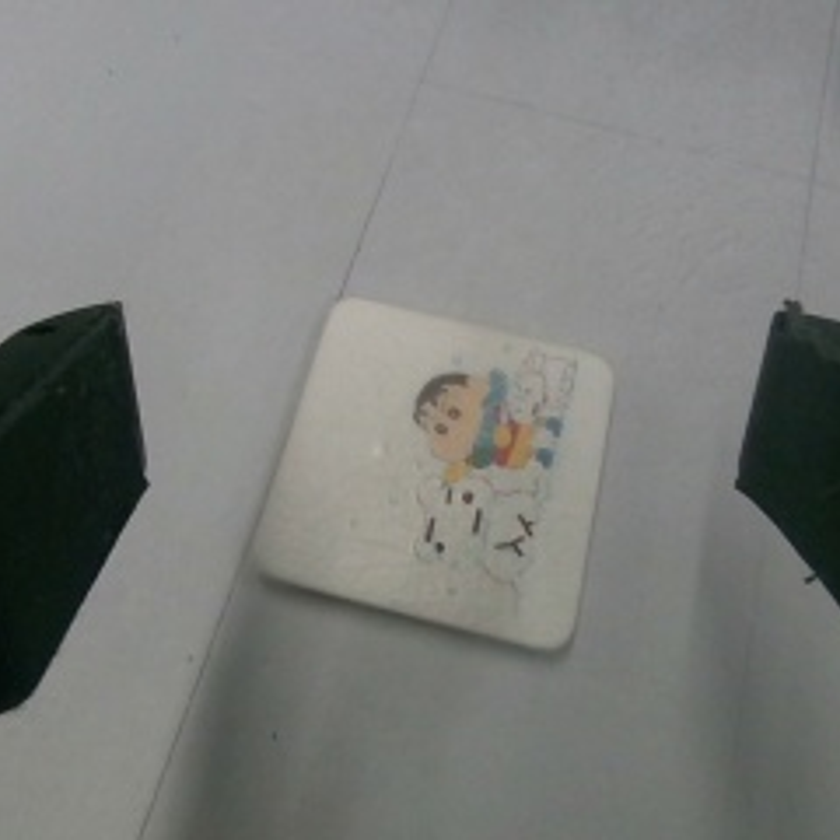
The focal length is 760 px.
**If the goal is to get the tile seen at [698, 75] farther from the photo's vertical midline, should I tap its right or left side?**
left

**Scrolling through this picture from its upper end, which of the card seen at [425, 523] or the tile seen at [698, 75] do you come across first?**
the tile

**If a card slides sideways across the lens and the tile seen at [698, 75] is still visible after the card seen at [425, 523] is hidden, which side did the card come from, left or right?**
left

